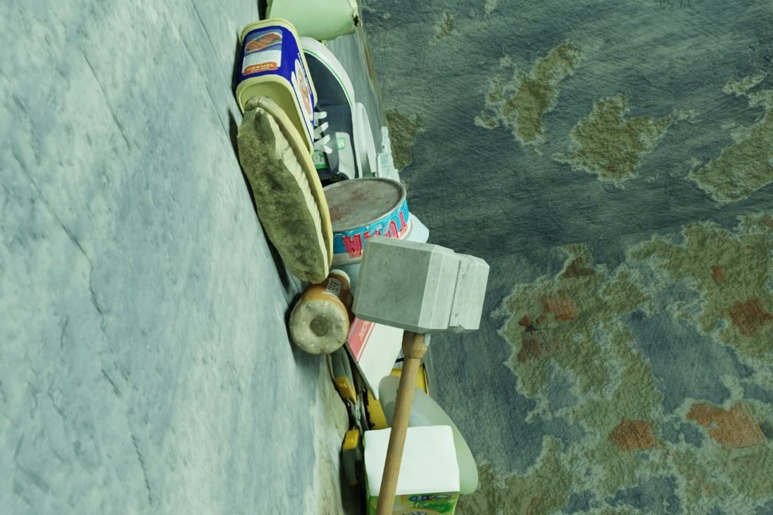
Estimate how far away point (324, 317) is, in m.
0.725
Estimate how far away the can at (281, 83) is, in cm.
69.9
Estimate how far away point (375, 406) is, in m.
1.044
